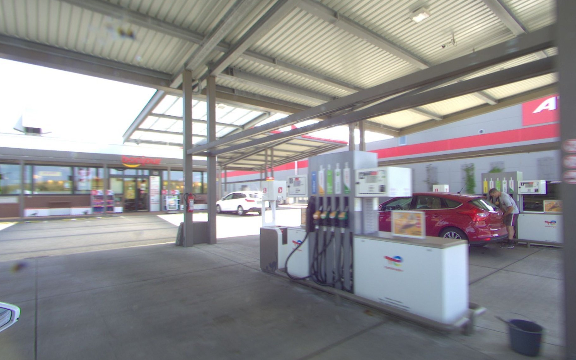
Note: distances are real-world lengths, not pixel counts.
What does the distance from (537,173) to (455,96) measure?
26.6m

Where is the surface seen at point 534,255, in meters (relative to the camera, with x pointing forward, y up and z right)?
(7.17, -1.72, 5.83)

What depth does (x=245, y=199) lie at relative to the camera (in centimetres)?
1921

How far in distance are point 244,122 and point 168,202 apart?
7.11 meters

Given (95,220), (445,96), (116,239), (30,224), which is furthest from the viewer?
(95,220)

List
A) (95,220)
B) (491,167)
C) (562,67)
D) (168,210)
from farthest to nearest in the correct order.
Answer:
(491,167), (168,210), (95,220), (562,67)

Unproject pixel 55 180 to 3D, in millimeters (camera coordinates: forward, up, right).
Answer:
(25207, -85, -18661)

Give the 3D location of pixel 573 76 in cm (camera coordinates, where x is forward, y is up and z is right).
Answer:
(229, 74, 213)

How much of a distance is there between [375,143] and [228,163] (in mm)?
17842

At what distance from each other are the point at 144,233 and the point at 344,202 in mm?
9327

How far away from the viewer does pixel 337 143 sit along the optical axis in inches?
1226

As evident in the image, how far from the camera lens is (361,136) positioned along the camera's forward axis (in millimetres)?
13422

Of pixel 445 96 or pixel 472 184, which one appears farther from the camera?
pixel 472 184

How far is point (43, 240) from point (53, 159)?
30.3 feet

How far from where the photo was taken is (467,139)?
2795 centimetres

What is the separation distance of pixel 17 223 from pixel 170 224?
708cm

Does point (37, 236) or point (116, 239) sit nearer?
point (116, 239)

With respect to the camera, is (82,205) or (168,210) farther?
(168,210)

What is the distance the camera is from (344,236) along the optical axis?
4.63 m

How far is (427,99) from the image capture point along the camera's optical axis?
3.91m

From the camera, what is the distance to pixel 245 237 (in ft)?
33.6

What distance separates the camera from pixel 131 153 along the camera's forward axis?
20967mm

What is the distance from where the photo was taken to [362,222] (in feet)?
13.7
